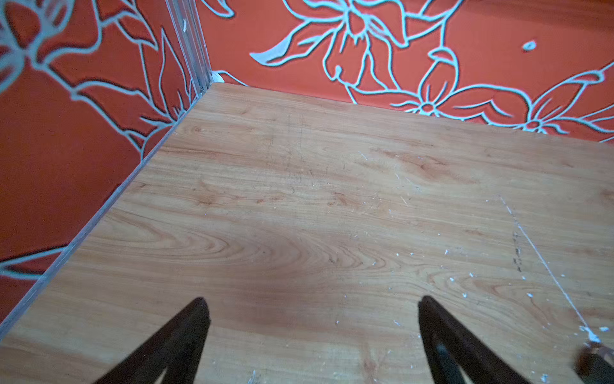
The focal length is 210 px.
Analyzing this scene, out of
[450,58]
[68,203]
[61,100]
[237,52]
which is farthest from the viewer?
[237,52]

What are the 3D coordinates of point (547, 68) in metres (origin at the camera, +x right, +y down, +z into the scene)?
(0.437, -0.201, 0.399)

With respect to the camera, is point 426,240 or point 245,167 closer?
point 426,240

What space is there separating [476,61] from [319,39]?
30.2 centimetres

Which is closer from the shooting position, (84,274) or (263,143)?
(84,274)

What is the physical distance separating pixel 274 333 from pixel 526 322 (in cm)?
26.6

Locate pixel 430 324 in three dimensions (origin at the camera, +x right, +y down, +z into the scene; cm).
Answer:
(4.7, 5.2, 8.6)

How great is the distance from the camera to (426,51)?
40.9 centimetres

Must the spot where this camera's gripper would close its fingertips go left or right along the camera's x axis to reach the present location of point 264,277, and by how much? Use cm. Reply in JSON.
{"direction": "left", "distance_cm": 5.1}

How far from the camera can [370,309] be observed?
8.85 inches

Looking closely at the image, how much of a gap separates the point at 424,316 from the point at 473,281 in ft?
0.72

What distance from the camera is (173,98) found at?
425 mm

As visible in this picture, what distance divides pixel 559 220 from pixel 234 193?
473 mm

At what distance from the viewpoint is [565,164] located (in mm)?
398

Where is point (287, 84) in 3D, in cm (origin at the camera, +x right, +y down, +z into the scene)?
(-5.7, -21.1, 48.7)

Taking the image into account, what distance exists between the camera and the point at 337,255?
0.26 metres

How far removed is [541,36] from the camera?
369 mm

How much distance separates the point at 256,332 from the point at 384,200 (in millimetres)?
221

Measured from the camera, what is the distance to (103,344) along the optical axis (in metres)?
0.19

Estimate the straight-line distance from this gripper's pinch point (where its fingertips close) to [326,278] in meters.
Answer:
0.15

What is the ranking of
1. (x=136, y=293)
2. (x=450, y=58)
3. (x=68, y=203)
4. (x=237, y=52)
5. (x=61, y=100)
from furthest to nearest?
(x=237, y=52) > (x=450, y=58) > (x=68, y=203) > (x=61, y=100) > (x=136, y=293)

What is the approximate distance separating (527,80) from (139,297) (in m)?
0.69

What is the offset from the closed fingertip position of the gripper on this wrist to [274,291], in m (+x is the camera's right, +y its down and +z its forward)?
(-0.039, 0.055, 0.133)

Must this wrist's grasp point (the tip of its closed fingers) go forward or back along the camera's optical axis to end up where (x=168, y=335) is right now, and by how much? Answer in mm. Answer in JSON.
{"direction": "back", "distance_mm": 24}

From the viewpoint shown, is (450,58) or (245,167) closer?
(245,167)

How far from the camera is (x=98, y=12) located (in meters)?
0.28

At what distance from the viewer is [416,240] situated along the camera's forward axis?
0.28 meters
